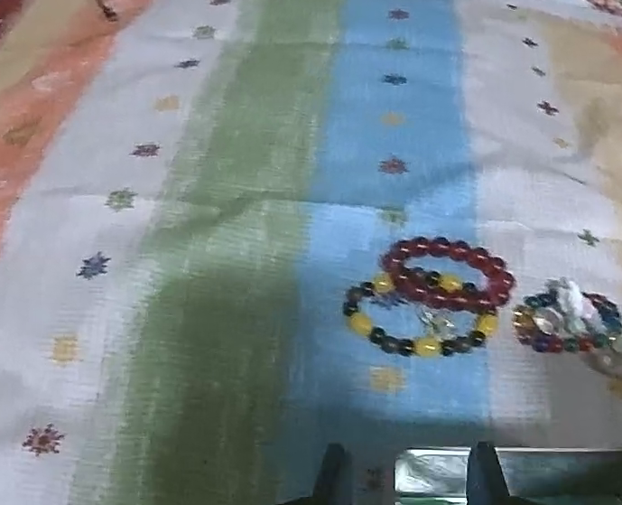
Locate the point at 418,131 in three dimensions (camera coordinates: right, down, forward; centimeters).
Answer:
(8.3, -9.7, 42.9)

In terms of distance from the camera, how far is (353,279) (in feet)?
1.104

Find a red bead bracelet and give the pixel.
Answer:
(453, 263)

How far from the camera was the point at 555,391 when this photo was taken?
0.941 feet

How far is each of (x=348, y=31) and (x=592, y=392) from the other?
406 millimetres

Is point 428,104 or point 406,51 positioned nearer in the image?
point 428,104

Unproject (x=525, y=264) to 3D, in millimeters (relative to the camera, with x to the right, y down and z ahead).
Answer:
(139, 6, 343)

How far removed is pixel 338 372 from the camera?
0.973 feet

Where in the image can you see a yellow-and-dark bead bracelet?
(401, 331)

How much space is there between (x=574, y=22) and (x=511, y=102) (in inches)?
9.42

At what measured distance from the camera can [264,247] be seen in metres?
0.350

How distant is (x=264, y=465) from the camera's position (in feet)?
0.849

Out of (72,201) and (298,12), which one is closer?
(72,201)

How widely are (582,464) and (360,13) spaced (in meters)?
0.491

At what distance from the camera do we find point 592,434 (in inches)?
10.57

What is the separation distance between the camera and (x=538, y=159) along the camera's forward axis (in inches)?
16.10

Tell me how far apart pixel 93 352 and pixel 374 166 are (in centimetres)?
23.1

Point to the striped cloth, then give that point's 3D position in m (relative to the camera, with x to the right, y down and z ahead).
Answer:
(40, 274), at (-0.178, 0.009, 0.333)

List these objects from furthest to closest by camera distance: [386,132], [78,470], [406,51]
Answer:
[406,51], [386,132], [78,470]

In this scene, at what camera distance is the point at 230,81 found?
1.527 feet
